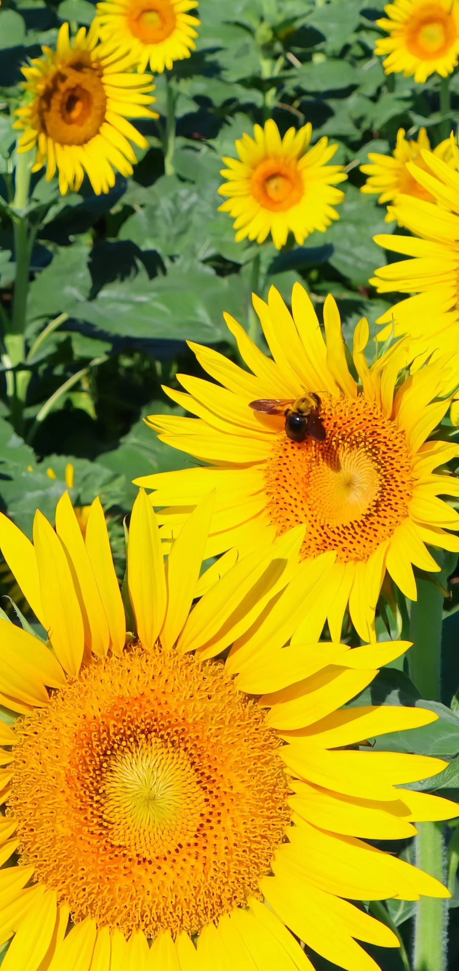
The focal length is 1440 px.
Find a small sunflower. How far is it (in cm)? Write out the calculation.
Location: (84, 113)
Edge pixels: (66, 23), (97, 194)
Size in the image = √((97 − 66)² + (194 − 23)²) = 174 px
Physical size ≈ 16.2 cm
Distance from the camera = focal length × physical size / size in the image = 1440 × 16.2 / 174 = 134.1 cm
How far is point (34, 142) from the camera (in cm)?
130.4
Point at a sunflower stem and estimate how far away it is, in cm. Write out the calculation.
Location: (20, 291)
Edge pixels: (17, 431), (24, 151)
Size in the image = √((24 − 17)² + (431 − 151)²) = 280 px
Physical size ≈ 27.6 cm
Distance from the camera = focal length × physical size / size in the image = 1440 × 27.6 / 280 = 141.9 cm
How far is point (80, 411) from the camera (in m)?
1.587
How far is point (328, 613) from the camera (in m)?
0.914
